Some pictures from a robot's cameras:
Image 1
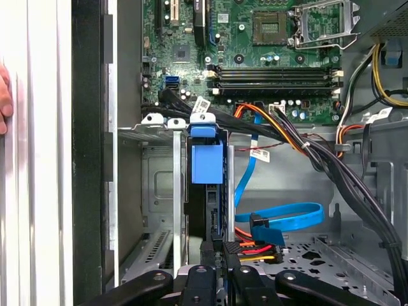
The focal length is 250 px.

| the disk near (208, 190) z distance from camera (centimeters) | 17.7 |
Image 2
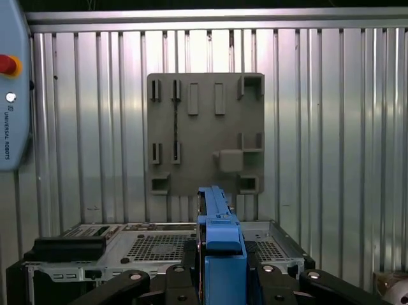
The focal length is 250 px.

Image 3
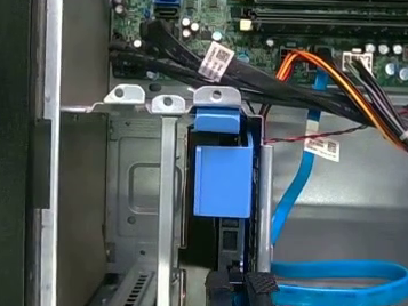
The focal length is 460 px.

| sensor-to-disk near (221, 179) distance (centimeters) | 16.9 |
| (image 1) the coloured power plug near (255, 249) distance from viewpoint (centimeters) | 17.6 |
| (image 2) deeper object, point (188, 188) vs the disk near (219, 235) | point (188, 188) |
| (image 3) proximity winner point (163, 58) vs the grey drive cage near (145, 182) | point (163, 58) |
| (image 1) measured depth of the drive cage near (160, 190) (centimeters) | 32.7 |
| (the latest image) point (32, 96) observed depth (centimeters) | 15.6 |
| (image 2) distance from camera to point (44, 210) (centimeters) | 46.4 |
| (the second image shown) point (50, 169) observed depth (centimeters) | 46.1 |
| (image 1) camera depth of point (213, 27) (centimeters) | 31.3 |
